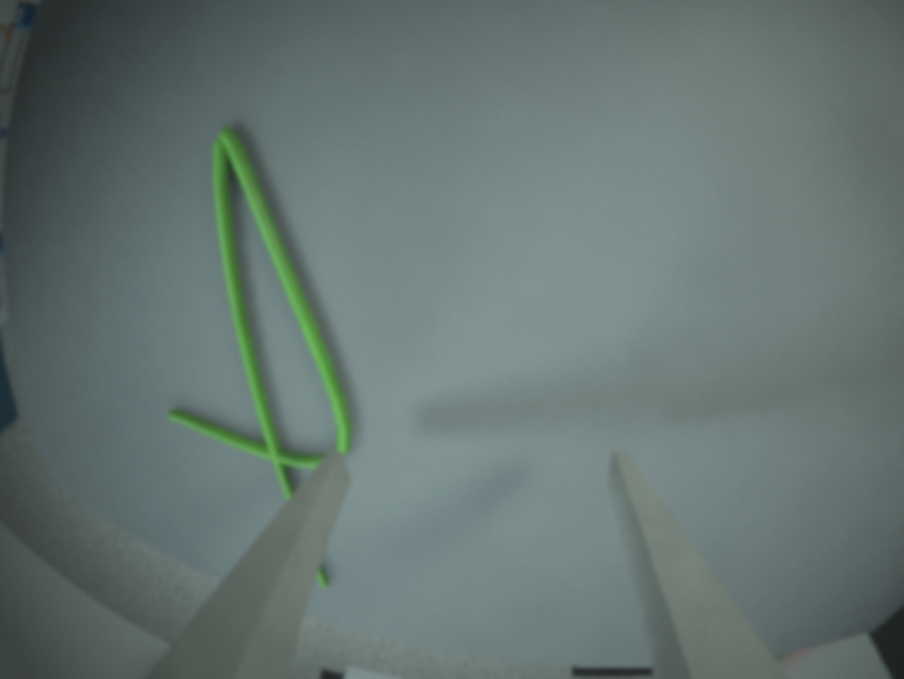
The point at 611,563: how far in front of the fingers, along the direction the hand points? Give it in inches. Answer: 1.1 inches
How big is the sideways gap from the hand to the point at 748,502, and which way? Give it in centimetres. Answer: Right by 14.5 centimetres
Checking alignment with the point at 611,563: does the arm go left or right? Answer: Right
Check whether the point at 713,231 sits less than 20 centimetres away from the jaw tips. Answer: Yes
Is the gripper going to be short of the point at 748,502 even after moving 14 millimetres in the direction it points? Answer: Yes
